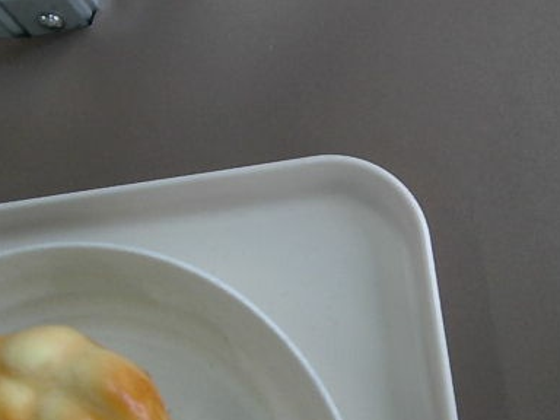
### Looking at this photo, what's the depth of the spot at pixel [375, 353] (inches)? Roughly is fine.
9 inches

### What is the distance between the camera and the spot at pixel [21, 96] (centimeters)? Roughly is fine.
28 centimeters

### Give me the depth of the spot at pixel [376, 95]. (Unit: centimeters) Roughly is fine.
25 centimeters

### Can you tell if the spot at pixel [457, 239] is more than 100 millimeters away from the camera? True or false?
True

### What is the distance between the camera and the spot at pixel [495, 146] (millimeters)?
234 millimeters

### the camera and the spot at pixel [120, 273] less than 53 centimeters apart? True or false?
True

